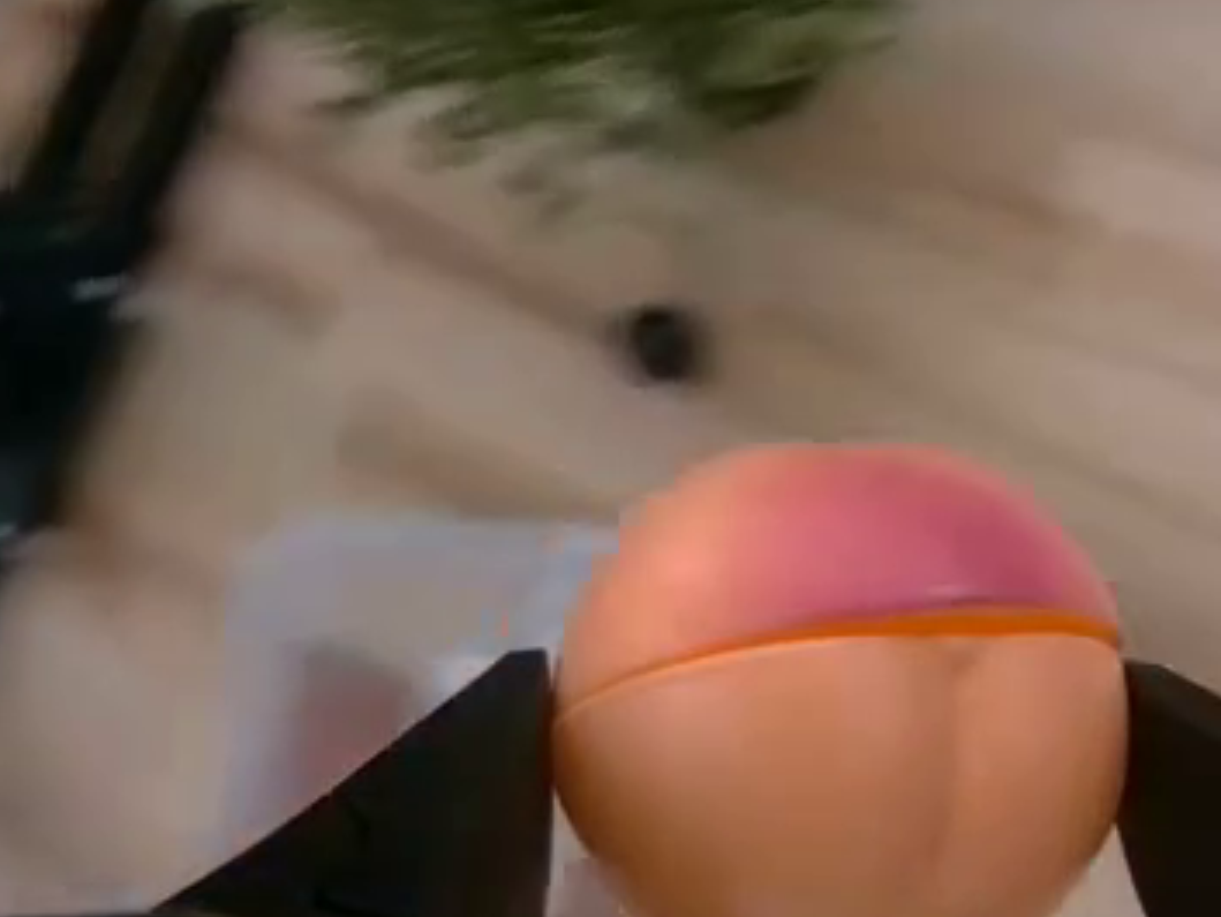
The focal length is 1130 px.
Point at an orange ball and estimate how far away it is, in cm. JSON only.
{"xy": [842, 731], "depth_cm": 8.4}
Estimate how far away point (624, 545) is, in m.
0.099
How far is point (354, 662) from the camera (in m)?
0.387
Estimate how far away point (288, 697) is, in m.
0.395
